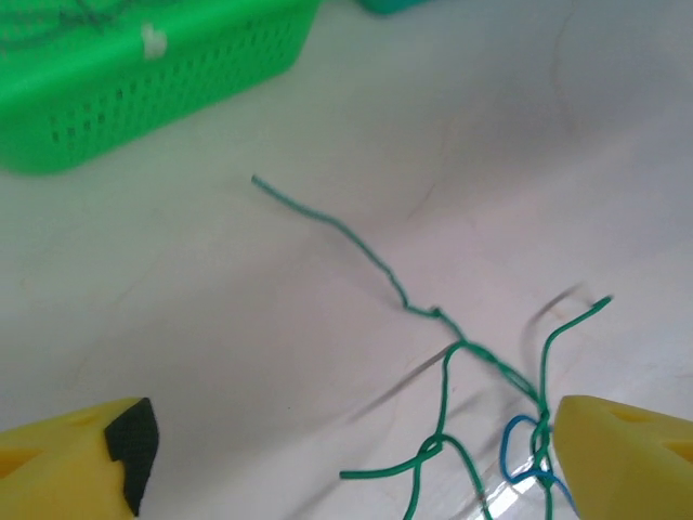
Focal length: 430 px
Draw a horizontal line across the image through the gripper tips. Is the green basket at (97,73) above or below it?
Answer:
Above.
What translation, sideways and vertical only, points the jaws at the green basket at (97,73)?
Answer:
0.093 metres to the left, 0.067 metres up.
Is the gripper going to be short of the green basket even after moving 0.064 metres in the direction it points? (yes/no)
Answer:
Yes.
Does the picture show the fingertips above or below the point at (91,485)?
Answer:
Above.
